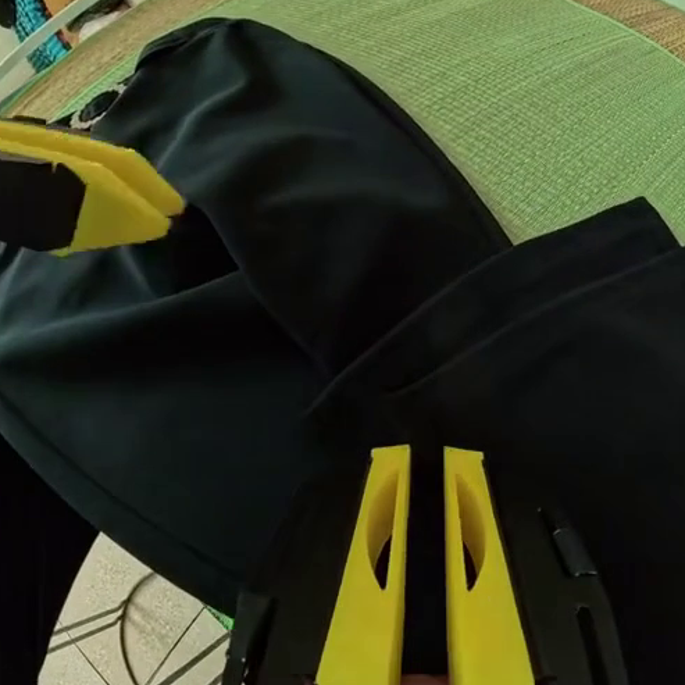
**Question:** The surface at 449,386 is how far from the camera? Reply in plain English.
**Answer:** The surface at 449,386 is at a depth of 18.5 cm.

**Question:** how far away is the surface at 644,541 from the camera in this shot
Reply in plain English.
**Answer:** The range from the camera to the surface at 644,541 is 14.0 cm.

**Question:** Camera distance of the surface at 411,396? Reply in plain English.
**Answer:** The surface at 411,396 is at a depth of 18.8 cm.

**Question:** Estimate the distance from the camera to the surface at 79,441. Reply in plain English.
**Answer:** From the lens, the surface at 79,441 is about 21.1 cm away.

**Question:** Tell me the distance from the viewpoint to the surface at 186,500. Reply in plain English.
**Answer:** The surface at 186,500 is at a depth of 18.7 cm.

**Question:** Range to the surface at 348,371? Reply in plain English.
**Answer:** The camera depth at the surface at 348,371 is 19.5 cm.

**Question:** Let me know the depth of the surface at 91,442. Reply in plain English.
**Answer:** Along the camera's viewing axis, the surface at 91,442 is 20.9 cm out.

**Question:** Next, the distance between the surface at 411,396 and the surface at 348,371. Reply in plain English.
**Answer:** Going straight from the surface at 411,396 to the surface at 348,371 covers 3.4 cm.

